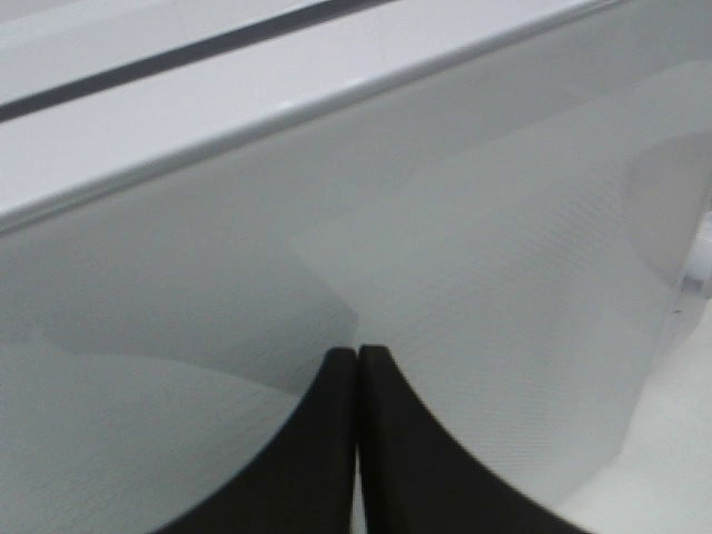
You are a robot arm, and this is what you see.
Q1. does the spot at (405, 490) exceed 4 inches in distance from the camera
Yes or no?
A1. no

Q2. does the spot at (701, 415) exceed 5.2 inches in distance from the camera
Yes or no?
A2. yes

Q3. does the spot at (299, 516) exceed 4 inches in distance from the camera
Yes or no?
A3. no

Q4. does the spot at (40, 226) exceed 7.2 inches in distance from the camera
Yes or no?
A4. no

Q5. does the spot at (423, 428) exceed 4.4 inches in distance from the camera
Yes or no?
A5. no

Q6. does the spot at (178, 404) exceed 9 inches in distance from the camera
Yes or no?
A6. no

